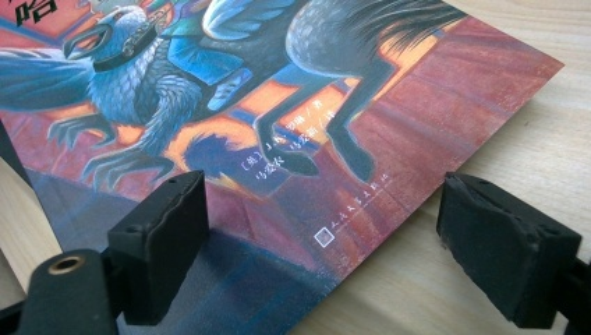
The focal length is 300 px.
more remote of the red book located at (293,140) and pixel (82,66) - pixel (82,66)
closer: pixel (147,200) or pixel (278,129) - pixel (147,200)
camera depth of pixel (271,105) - 119 mm
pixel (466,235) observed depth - 75 mm
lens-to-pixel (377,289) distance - 104 mm
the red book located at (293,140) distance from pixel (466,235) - 60 mm
